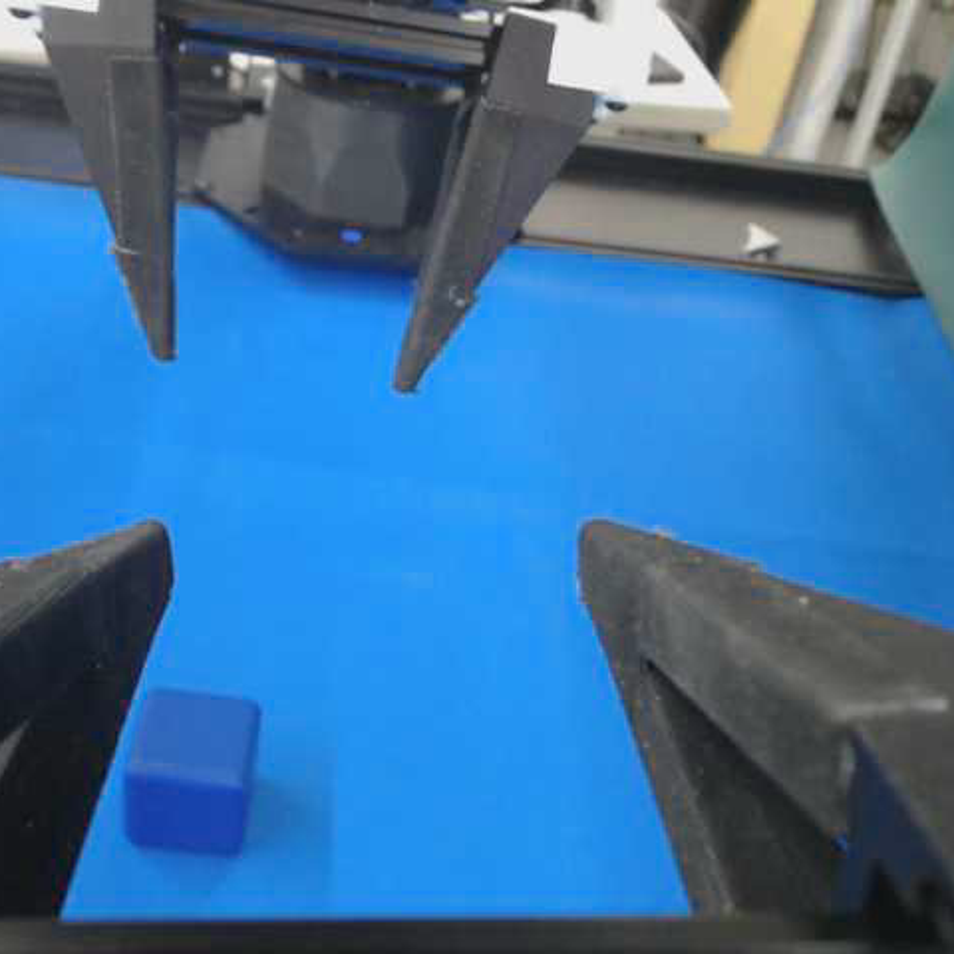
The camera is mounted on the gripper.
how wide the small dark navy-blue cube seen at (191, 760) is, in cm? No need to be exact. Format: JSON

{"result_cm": 4}

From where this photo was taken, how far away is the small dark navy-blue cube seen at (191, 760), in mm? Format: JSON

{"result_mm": 420}

